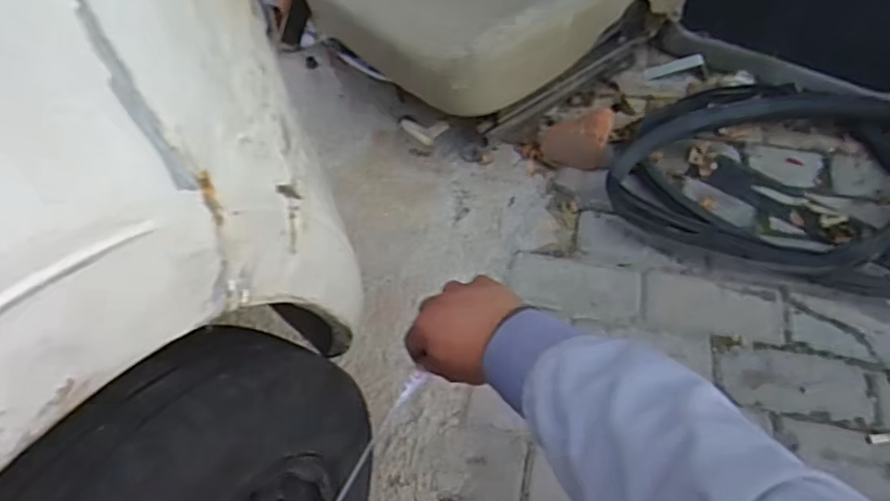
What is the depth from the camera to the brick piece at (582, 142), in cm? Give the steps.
Edge pixels: (540, 139), (608, 139)
Actual span across the line of sight ≈ 11.7 cm
Apparent span = 608 - 540 = 68 px
Focal length ≈ 620 px
Depth = focal length × actual span / apparent span = 620 × 11.7 / 68 = 106.7 cm
